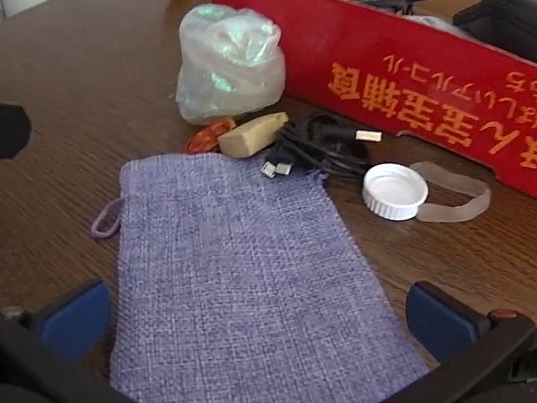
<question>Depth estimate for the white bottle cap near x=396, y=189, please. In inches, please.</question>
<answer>Roughly 8.0 in from the viewpoint.</answer>
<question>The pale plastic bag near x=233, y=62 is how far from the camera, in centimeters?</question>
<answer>Close to 21.4 cm.</answer>
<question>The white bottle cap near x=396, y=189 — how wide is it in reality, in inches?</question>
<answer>roughly 1.2 in</answer>
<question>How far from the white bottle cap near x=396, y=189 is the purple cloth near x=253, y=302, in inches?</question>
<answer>Around 3.5 in.</answer>
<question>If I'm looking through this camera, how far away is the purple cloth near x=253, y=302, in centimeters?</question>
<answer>I'd say 15.8 cm.</answer>
